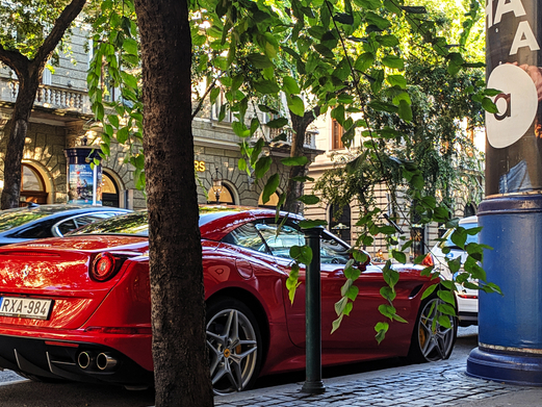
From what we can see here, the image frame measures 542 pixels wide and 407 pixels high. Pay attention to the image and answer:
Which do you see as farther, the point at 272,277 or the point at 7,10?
the point at 7,10

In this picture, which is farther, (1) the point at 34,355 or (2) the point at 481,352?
(2) the point at 481,352

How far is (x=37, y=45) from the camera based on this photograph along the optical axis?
19936mm

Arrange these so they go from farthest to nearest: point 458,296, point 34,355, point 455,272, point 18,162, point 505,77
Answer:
point 18,162
point 458,296
point 505,77
point 34,355
point 455,272

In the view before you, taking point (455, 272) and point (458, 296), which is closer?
point (455, 272)

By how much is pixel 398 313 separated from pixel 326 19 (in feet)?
14.1

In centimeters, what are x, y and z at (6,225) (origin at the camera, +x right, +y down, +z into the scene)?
(-308, 25, 941)

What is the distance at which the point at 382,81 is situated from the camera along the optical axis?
3612 millimetres

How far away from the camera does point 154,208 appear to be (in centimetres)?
377

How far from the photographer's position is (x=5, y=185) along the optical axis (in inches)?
715

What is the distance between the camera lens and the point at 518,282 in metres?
5.98

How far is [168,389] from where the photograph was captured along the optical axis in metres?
3.78

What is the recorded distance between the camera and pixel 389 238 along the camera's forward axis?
13.0 ft

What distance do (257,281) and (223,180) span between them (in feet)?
92.4

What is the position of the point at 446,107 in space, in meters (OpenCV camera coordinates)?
(5.79, -3.15, 26.67)

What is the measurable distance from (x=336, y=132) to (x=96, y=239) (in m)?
39.2

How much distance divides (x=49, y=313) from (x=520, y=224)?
3426 mm

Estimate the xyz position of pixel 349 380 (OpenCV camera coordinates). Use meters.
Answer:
(0.60, 1.36, 6.18)

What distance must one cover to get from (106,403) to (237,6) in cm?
334

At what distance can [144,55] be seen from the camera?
12.6 ft

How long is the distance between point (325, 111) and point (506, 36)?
9.27 feet

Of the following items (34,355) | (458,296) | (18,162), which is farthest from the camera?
(18,162)

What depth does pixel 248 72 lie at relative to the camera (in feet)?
11.8
